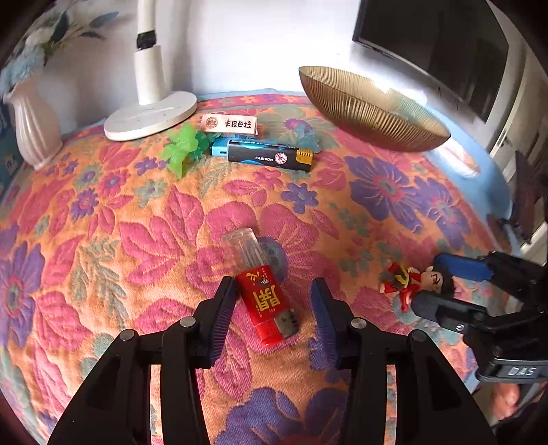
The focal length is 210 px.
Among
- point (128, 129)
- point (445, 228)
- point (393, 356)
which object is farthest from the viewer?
point (128, 129)

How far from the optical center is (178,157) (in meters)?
0.170

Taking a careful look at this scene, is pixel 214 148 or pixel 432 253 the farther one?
pixel 214 148

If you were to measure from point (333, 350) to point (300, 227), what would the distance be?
0.101 m

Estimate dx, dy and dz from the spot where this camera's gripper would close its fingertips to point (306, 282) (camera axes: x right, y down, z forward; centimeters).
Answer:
(2.3, 0.0, 0.1)

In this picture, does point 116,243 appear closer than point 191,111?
Yes

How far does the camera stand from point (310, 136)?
21.8 cm

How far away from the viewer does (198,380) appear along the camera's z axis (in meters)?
0.086

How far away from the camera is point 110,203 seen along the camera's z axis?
0.150 metres

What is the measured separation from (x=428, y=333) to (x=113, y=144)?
39.2 centimetres

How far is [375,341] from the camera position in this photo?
2.47 inches

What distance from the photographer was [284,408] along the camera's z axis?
8.2 cm

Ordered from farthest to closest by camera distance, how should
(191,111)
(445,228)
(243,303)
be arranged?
(191,111)
(445,228)
(243,303)

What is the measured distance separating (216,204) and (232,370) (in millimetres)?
120

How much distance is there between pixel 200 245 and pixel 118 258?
0.065m

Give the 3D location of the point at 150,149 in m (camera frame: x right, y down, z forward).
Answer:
(-0.141, -0.093, 0.203)

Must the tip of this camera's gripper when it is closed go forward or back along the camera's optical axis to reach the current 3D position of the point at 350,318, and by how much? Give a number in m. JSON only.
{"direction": "back", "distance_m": 0.050}

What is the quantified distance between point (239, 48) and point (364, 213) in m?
0.388

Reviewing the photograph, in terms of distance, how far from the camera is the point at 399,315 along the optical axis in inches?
4.71

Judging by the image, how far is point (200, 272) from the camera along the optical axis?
0.127 m

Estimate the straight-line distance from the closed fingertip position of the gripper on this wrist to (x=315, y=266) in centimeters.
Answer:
3.3

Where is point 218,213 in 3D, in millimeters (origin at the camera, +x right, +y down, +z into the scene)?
(-41, -12, 158)

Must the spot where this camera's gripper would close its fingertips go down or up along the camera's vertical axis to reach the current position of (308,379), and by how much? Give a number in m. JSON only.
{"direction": "down", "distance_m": 0.048}

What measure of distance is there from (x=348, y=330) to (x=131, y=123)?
1.065 ft

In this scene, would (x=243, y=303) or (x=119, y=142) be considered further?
(x=119, y=142)

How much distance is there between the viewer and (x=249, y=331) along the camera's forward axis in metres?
0.108

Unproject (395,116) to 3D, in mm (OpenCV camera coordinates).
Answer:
(132, -121, 173)
